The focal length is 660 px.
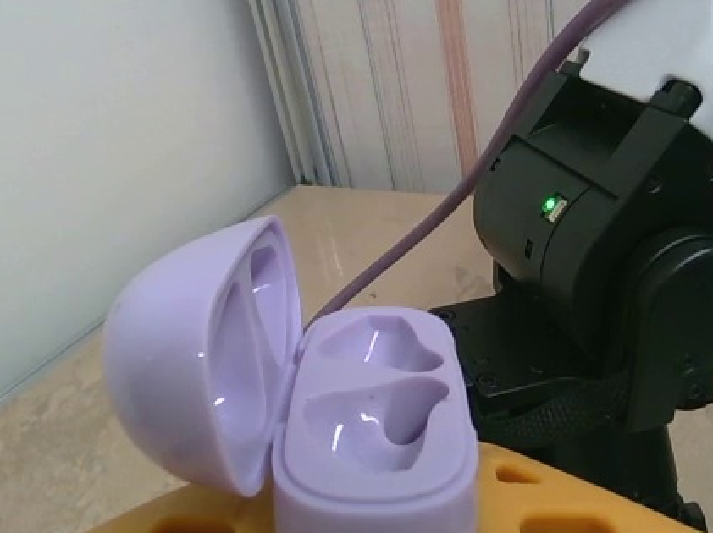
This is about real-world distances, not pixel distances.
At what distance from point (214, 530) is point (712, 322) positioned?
0.491 feet

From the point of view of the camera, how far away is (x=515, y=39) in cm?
73.0

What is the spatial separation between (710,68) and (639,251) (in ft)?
0.162

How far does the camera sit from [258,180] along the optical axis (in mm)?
994

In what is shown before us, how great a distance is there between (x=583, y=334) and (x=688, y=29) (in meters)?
0.087

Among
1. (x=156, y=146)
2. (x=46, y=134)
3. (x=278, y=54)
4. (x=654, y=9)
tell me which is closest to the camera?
(x=654, y=9)

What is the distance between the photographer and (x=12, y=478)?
1.703 feet

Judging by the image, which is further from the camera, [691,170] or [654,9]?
[654,9]

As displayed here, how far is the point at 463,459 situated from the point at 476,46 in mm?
761

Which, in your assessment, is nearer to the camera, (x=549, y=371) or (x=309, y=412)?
(x=309, y=412)

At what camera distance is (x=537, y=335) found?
21.6 centimetres

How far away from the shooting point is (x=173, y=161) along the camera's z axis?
85.4cm

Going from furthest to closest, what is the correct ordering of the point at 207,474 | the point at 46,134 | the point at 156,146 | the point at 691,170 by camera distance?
the point at 156,146
the point at 46,134
the point at 691,170
the point at 207,474

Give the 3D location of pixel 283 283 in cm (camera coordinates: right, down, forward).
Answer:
(-1.0, 0.2, 9.2)

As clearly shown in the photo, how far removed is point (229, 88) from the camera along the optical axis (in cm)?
91.5

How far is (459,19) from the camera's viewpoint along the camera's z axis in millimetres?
753

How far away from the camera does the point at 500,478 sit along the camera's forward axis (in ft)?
0.257

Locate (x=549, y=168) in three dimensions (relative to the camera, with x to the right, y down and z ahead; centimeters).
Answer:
(5.9, -3.0, 19.9)

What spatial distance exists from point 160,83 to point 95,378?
1.275ft

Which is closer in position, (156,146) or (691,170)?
(691,170)

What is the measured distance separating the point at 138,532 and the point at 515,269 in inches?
6.40

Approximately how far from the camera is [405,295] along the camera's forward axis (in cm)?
63.0

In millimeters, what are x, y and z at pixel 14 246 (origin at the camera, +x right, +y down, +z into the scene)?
(-358, -22, 696)
